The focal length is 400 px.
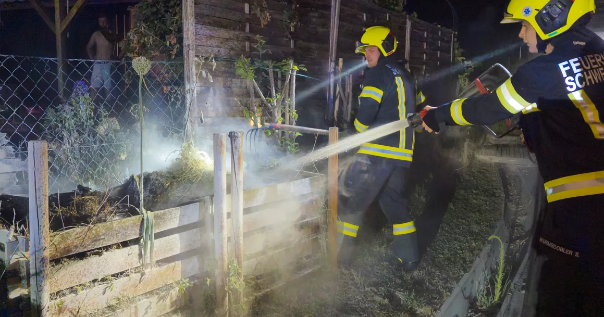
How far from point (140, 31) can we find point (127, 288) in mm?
3645

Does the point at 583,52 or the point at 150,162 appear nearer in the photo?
the point at 583,52

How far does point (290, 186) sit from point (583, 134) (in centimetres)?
242

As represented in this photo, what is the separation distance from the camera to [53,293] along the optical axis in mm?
2421

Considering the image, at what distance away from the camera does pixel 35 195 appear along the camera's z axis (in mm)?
2299

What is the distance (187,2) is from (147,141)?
1916mm

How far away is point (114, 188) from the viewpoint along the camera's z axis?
12.5 feet

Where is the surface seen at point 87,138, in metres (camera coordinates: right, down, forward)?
(-2.84, -0.26, 5.33)

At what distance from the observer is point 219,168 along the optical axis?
310cm

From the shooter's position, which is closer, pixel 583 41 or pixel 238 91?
pixel 583 41

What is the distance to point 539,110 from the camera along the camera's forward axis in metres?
2.49

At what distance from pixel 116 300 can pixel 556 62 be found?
126 inches

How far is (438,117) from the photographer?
3.15 meters

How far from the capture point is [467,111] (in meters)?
2.82

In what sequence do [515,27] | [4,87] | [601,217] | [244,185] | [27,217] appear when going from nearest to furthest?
[601,217], [27,217], [244,185], [4,87], [515,27]

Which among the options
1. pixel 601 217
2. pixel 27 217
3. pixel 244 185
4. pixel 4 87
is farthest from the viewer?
pixel 4 87

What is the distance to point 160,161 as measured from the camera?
207 inches

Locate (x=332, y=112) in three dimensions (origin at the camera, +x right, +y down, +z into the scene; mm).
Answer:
(540, -808, 6934)

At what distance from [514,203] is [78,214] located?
20.3 ft

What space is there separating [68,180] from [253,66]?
110 inches

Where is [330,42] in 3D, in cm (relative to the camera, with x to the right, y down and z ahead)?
(49, -199, 682)

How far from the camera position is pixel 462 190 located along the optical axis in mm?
7192

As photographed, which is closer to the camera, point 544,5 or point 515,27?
point 544,5
